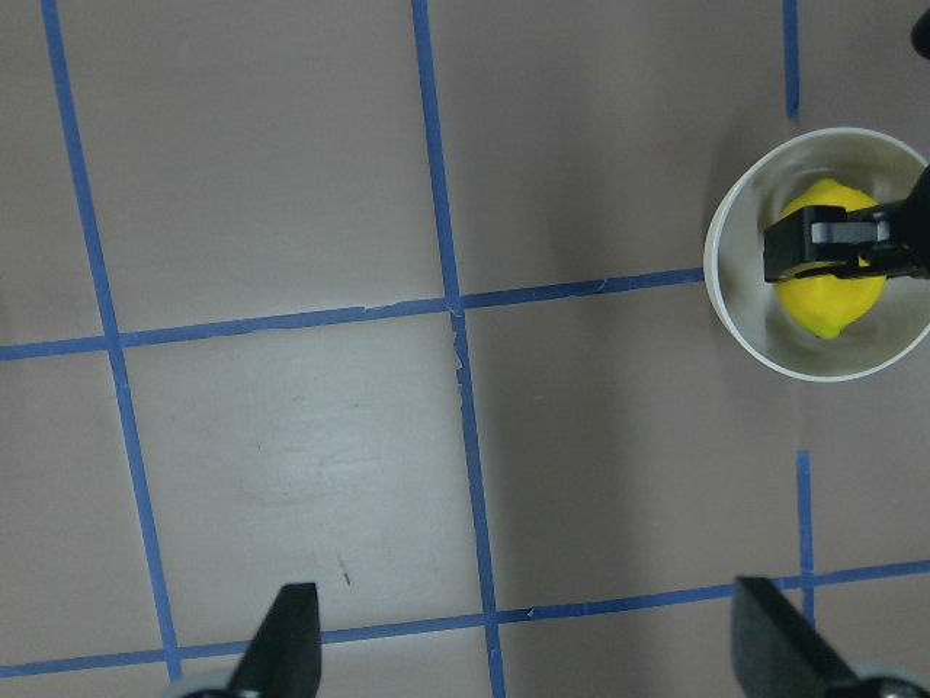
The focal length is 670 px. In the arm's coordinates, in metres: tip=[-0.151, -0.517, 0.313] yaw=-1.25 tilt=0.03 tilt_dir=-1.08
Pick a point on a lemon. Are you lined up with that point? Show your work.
Lemon: at (824, 304)
Where the gripper would land: (477, 384)
Offset right in the image ≈ 0.215 m
Offset up in the image ≈ 0.053 m
Image right, in the arm's axes = (cos(yaw), sin(yaw)) = (cos(-1.25), sin(-1.25)) = (0.315, -0.949)
Image up, in the arm's axes = (-sin(yaw), cos(yaw)) = (0.949, 0.315)
Move = offset right × image right + offset up × image up = 0.215 × (0.315, -0.949) + 0.053 × (0.949, 0.315) = (0.118, -0.187) m
Target = tip + move = (-0.151, -0.517) + (0.118, -0.187) = (-0.033, -0.704) m
Length of the move = √(0.118² + (-0.187)²) = 0.221 m
Lined up (within 0.02 m)? 0.221 ≥ 0.02, so no
